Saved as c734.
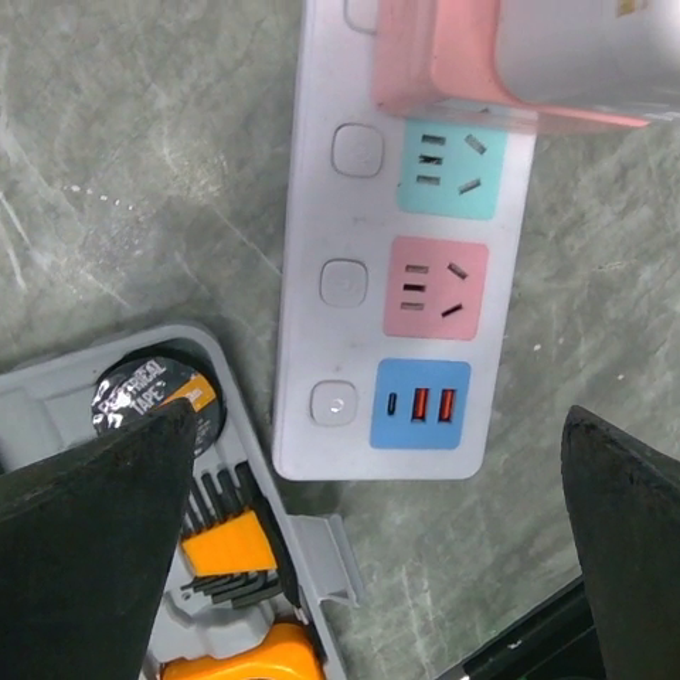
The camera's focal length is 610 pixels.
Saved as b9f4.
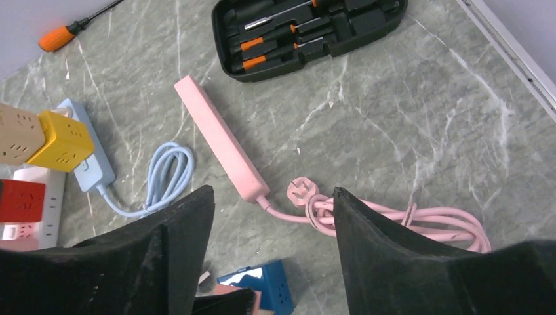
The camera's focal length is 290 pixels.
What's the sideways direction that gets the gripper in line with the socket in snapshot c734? right
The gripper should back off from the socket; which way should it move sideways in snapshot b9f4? right
